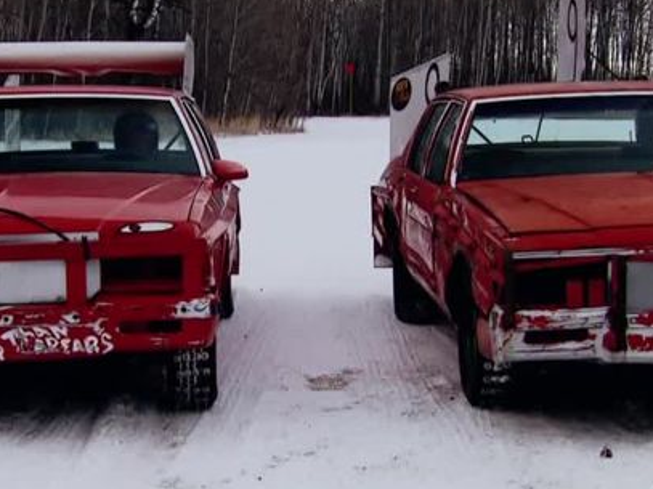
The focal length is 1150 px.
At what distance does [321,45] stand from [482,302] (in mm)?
63208

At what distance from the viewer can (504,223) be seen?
4943mm

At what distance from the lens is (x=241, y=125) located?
35.9 meters

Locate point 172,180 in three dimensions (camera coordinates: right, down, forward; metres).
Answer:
(-0.80, -0.33, 5.97)

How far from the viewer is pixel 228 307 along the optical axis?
304 inches

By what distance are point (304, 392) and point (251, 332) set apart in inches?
64.3

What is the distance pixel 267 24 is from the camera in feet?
143

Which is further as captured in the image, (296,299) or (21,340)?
(296,299)

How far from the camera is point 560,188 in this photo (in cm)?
561

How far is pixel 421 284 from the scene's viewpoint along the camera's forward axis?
6605 millimetres

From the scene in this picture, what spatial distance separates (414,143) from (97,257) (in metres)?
3.37

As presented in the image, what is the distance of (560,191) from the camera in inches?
218

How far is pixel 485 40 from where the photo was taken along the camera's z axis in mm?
79655

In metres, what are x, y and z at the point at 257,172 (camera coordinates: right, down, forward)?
(-1.24, -1.29, 20.72)

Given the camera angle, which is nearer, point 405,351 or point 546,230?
point 546,230

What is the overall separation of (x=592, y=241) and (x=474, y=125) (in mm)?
1796

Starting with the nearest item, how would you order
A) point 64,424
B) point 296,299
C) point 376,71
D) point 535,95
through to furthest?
1. point 64,424
2. point 535,95
3. point 296,299
4. point 376,71

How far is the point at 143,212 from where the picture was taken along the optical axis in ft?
16.4

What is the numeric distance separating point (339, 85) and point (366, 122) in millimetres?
18649

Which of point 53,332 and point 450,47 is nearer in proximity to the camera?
point 53,332

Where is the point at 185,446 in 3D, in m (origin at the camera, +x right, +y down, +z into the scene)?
(-0.59, 0.84, 4.76)

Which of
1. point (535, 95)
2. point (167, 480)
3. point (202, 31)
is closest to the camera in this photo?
point (167, 480)

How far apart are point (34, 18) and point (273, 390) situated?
29682mm
